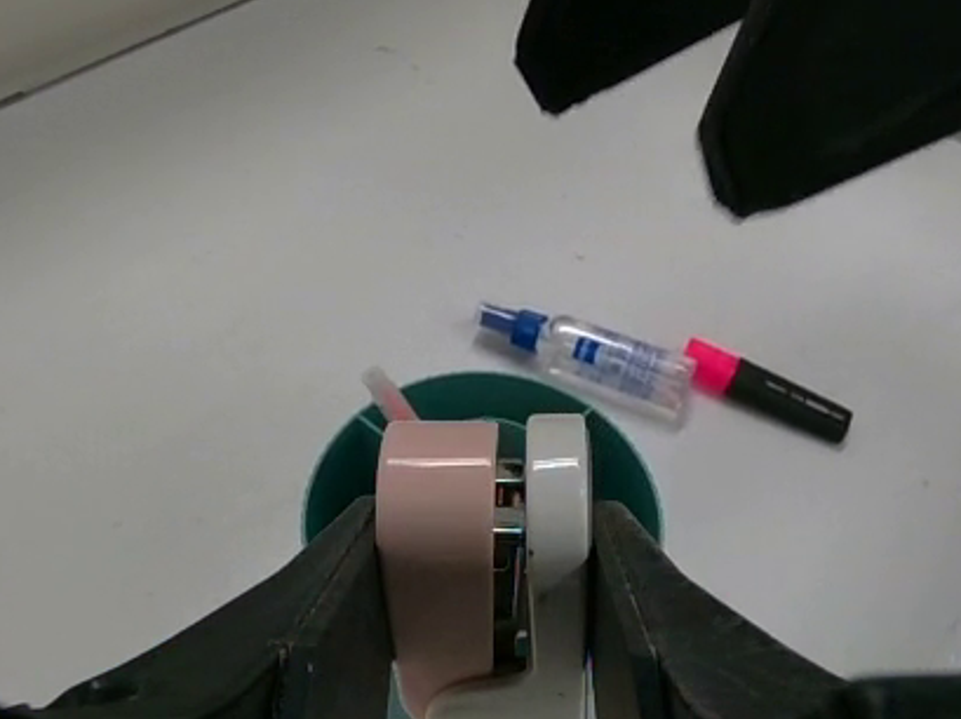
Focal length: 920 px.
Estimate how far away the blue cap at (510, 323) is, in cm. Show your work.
Actual span ≈ 3.7 cm
Edge pixels: (481, 314), (539, 333)
Span in pixels = √((539 − 481)² + (333 − 314)²) = 61 px
Distance = focal length × actual span ÷ span in pixels = 920 × 3.7 ÷ 61 = 55.8 cm
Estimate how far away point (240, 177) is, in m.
0.616
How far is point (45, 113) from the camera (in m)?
0.634
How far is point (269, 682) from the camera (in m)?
0.077
